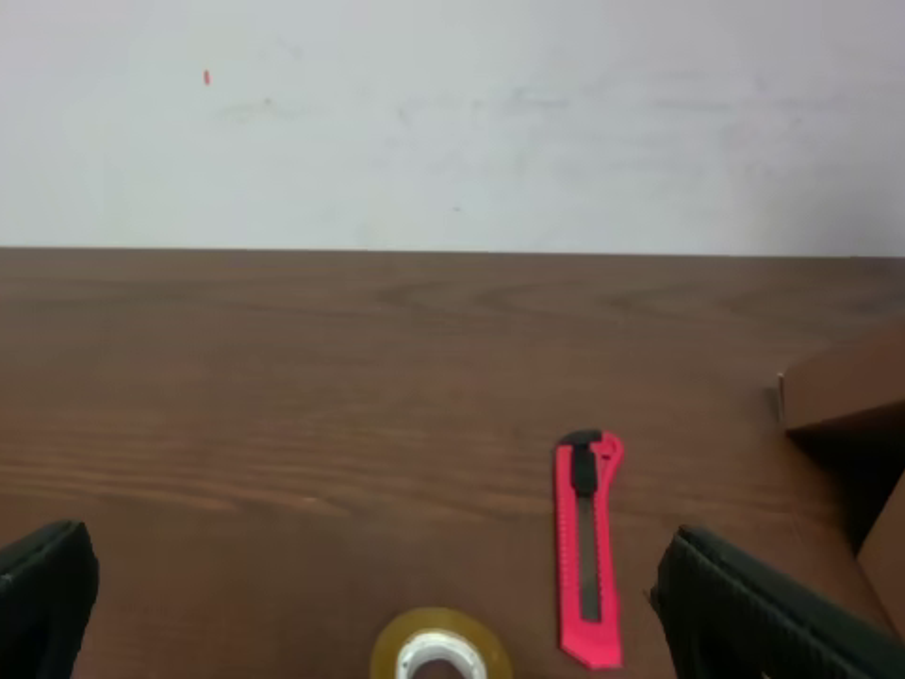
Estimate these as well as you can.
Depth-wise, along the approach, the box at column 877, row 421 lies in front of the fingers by 0.17m.
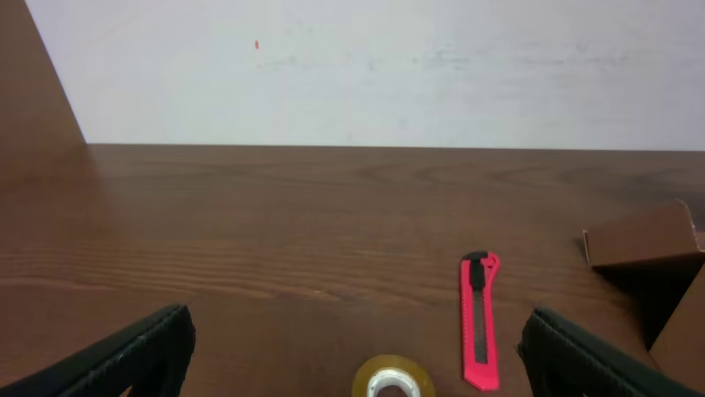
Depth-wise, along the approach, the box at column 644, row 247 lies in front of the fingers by 0.16m.
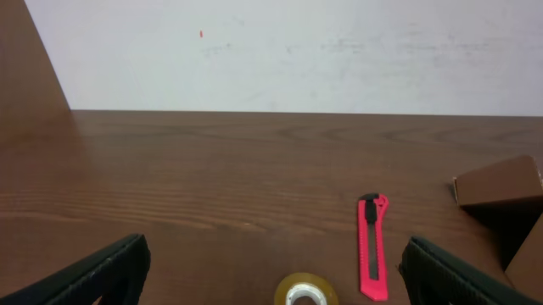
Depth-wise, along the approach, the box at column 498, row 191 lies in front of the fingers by 0.16m.
